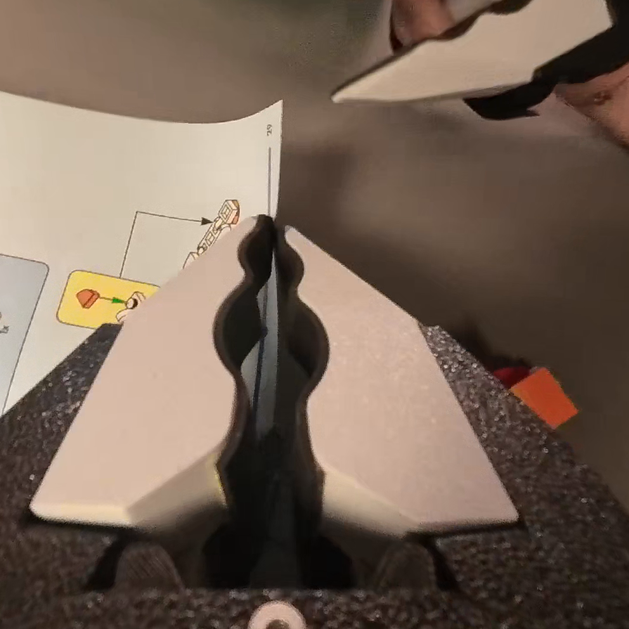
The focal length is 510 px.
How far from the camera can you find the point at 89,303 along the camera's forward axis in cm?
14.4

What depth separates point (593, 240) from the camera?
0.866 feet

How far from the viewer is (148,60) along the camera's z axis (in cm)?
21.4

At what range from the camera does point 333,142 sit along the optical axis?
0.762 feet

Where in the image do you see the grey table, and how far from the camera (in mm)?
(487, 266), 229 mm

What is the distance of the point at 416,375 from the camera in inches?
3.46

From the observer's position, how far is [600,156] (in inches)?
11.94

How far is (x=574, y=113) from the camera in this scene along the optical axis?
31.8cm

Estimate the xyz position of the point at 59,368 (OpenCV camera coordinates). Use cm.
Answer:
(-4.3, 0.9, 8.3)

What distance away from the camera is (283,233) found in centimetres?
12.6

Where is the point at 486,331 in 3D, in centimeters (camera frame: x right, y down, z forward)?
(6.7, 0.5, 21.2)

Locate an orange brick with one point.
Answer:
(543, 395)
